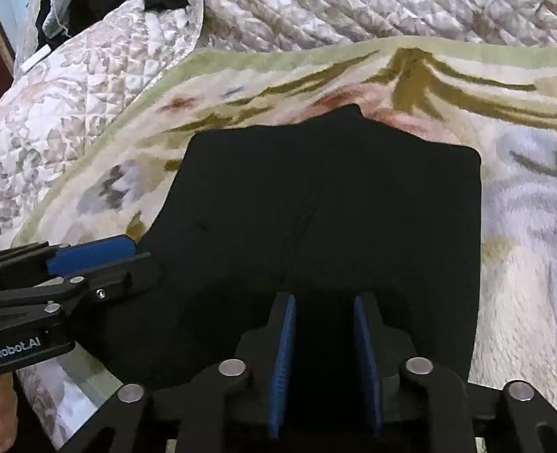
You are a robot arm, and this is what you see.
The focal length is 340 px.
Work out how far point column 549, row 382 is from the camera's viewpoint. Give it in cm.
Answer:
approximately 8.8 cm
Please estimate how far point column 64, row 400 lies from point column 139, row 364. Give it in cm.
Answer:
approximately 9.9 cm
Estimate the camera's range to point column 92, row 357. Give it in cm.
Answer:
approximately 17.9 cm
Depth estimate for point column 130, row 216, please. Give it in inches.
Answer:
approximately 11.2 in
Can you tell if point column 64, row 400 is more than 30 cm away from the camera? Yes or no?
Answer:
no
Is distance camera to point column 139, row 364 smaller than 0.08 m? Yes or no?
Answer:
no
